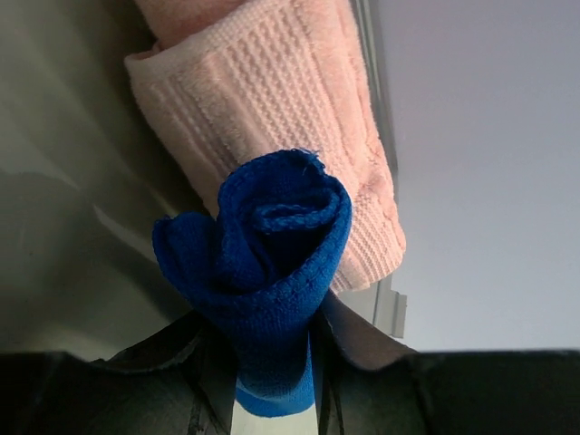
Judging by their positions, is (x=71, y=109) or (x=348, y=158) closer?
(x=71, y=109)

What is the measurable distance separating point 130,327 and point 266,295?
0.325ft

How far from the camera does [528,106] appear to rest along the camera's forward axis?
210 millimetres

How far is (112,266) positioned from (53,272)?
0.079 feet

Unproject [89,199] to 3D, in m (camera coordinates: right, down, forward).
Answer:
(-0.078, -0.008, 0.132)

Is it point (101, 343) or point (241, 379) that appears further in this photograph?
point (101, 343)

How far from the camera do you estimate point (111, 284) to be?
5.64 inches

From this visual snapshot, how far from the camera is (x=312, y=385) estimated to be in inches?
5.04

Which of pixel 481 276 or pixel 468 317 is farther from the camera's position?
pixel 468 317

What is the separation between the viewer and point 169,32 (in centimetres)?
11.6

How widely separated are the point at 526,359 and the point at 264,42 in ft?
0.36

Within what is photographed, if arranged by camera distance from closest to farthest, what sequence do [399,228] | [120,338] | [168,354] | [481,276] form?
[168,354]
[120,338]
[399,228]
[481,276]

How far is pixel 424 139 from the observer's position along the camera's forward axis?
0.828 feet

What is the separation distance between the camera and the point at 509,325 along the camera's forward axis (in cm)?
40.5

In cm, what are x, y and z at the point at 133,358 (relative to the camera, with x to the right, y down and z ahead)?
(-3.2, 2.7, 7.0)

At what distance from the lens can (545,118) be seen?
0.21 metres

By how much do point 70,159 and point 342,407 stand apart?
12.1 cm

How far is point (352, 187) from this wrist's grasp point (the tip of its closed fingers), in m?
0.06

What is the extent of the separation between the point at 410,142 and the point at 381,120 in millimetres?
34

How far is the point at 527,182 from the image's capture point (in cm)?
25.1

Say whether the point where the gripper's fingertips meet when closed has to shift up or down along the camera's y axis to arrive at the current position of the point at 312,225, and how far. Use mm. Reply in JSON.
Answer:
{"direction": "up", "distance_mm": 23}

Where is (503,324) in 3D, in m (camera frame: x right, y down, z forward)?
(0.242, 0.122, 0.408)

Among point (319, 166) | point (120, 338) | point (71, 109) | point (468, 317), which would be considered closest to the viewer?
point (319, 166)

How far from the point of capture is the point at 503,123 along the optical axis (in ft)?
0.73

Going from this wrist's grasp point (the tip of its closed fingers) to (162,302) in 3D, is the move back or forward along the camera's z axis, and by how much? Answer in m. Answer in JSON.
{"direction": "forward", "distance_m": 0.021}

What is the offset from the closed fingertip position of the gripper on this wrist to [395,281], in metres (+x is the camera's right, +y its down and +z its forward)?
(0.123, 0.046, 0.258)

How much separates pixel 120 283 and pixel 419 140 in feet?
0.70
